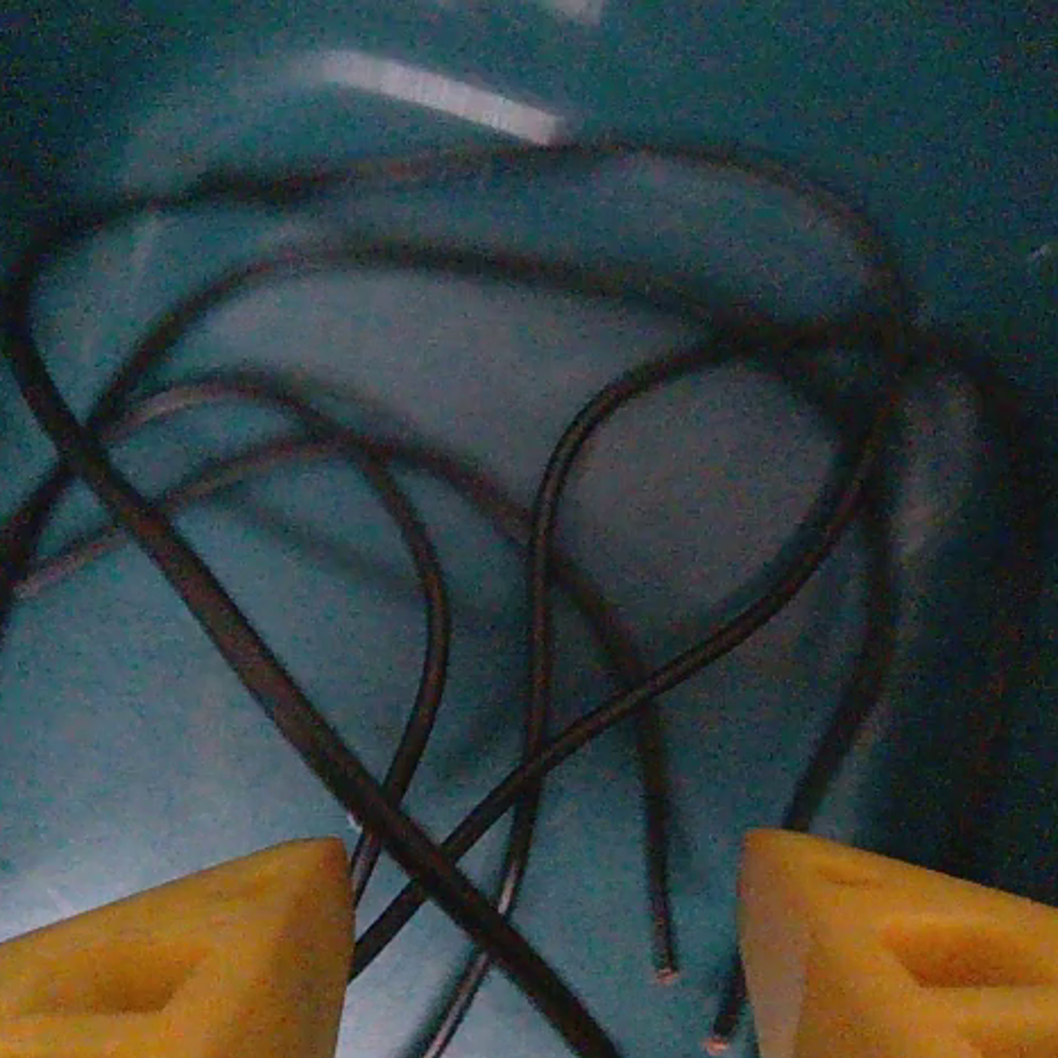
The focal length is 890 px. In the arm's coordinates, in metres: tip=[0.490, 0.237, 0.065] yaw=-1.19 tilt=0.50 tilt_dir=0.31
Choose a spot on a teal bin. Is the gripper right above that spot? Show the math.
Teal bin: at (1043, 159)
Spot straight below the gripper: (533, 804)
Gap right in the image: about 0.061 m
Gap up in the image: about 0.080 m
Image right, in the arm's axes = (cos(yaw), sin(yaw)) = (cos(-1.19), sin(-1.19)) = (0.372, -0.928)
Image up, in the arm's axes = (-sin(yaw), cos(yaw)) = (0.928, 0.372)
Move = gap right * image right + gap up * image up = 0.061 * (0.372, -0.928) + 0.080 * (0.928, 0.372) = (0.097, -0.027) m
Goal = tip + move = (0.490, 0.237) + (0.097, -0.027) = (0.587, 0.210) m
Length of the move = sqrt(0.097^2 + (-0.027)^2) = 0.101 m
Lined up (within 0.02 m)? 0.101 >= 0.02, so no
